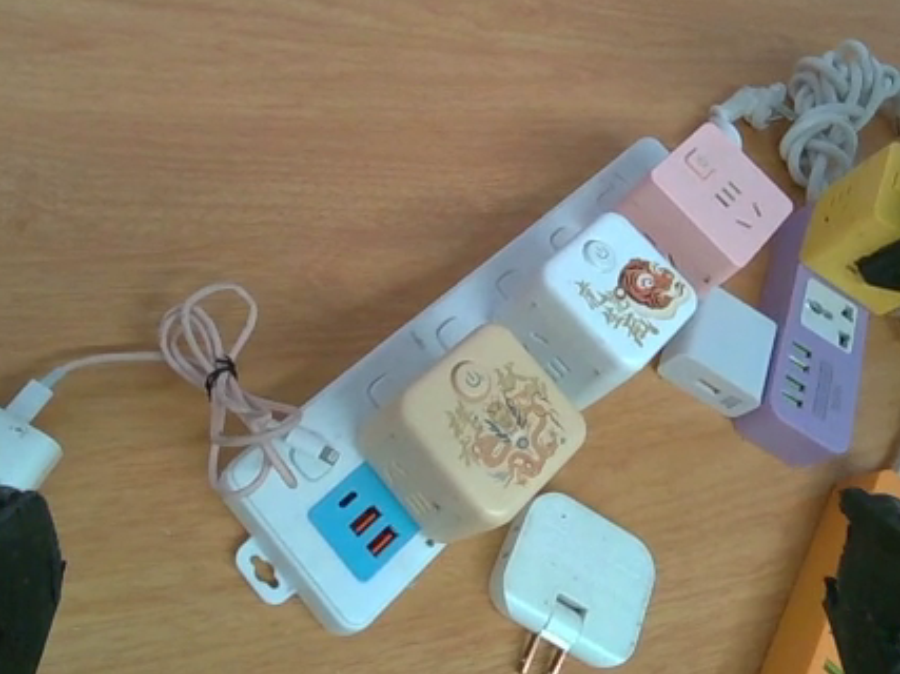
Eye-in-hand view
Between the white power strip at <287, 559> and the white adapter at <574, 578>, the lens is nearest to the white power strip.
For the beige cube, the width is 7 centimetres.
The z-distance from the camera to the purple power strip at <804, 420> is 41 centimetres.
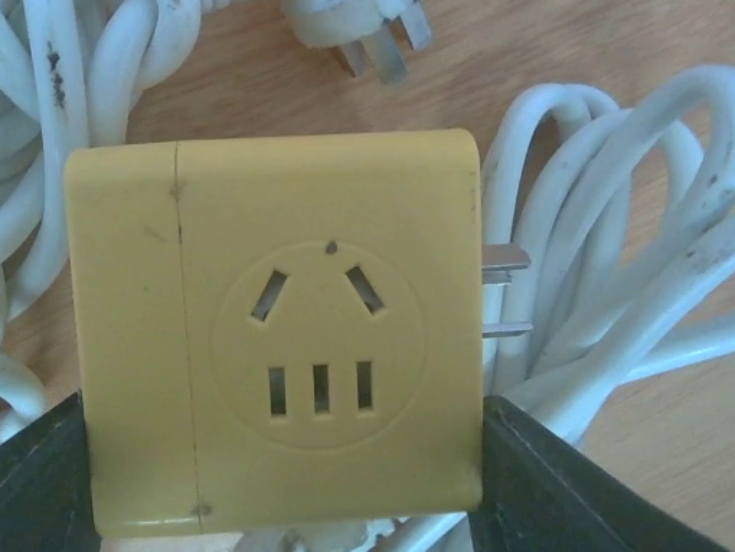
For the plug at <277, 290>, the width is 6 centimetres.
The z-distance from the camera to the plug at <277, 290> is 8 centimetres.
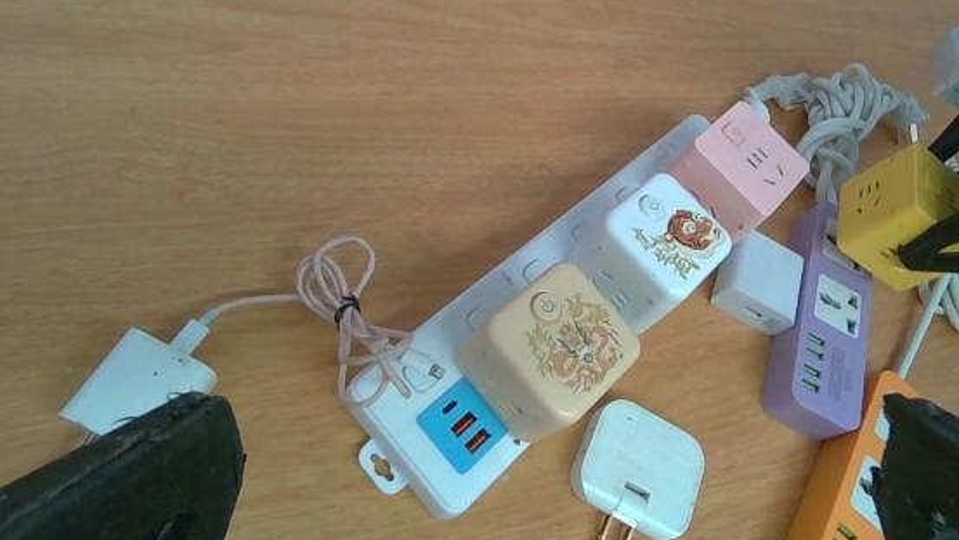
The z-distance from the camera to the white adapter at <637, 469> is 35 centimetres.
